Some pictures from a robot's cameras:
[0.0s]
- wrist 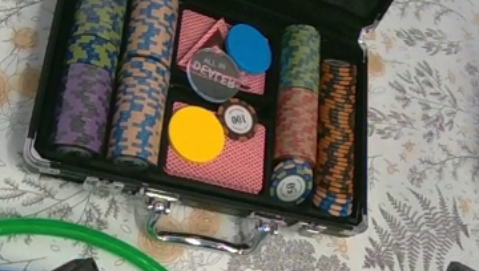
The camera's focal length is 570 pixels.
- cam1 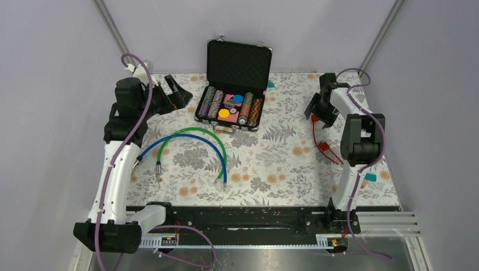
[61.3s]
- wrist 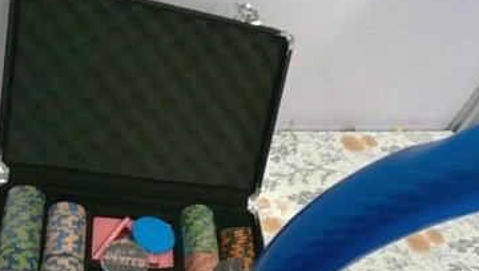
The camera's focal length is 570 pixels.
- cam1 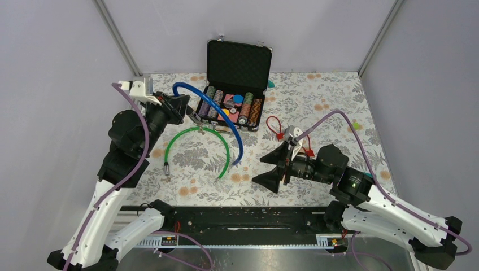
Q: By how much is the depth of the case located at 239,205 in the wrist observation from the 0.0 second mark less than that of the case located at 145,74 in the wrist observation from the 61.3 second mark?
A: 175 mm
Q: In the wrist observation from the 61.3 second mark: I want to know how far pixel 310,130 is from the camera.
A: ~923 mm
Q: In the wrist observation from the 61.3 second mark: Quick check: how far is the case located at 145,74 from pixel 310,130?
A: ~357 mm
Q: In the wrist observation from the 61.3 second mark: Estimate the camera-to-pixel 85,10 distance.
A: ~610 mm
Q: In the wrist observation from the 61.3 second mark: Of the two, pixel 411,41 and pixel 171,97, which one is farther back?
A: Pixel 411,41
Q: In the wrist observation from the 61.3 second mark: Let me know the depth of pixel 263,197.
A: ~776 mm
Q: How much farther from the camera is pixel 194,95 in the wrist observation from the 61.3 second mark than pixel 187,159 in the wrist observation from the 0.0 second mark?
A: 187 mm
